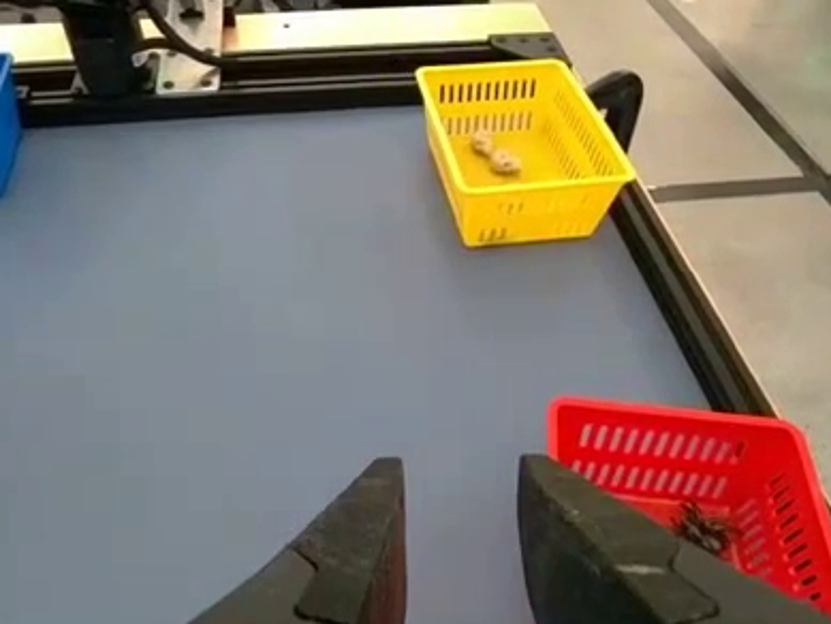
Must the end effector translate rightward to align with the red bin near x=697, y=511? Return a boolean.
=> True
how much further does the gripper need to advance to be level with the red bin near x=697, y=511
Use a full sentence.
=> The forward distance from the fingertips along the tool axis to the red bin near x=697, y=511 is 196 millimeters.
